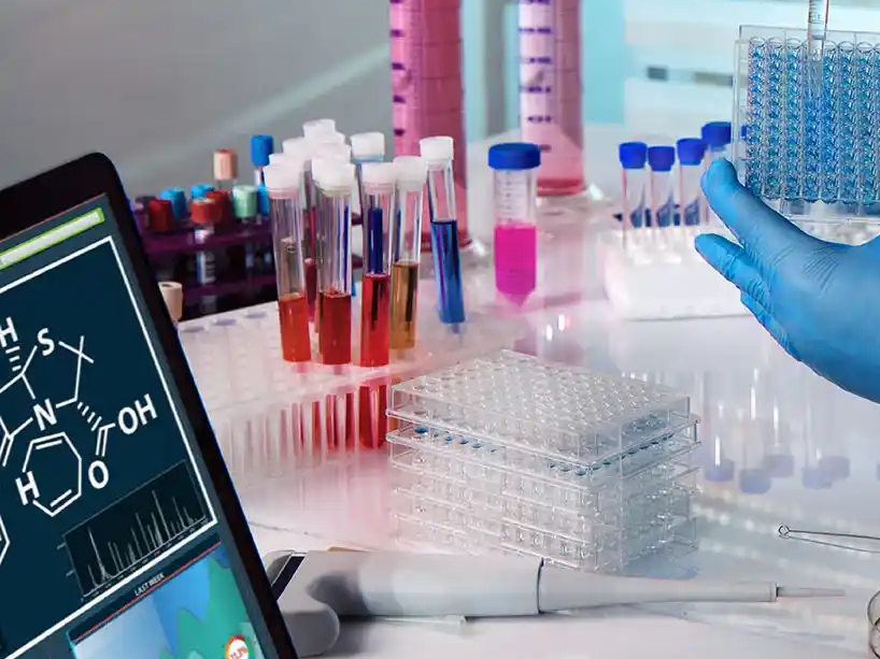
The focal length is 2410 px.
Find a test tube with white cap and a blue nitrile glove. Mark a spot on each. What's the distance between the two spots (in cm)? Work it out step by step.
Test tube with white cap: at (377, 260), depth ≈ 136.5 cm
Blue nitrile glove: at (850, 289), depth ≈ 119.1 cm
Gap across the image ≈ 26.0 cm
Depth gap = 136.5 − 119.1 = 17.4 cm
Distance = √(gap across the image² + depth gap²) = √(26.0² + 17.4²) = 31.3 cm
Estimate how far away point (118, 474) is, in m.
0.972
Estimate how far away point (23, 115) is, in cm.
197.0
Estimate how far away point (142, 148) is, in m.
2.108
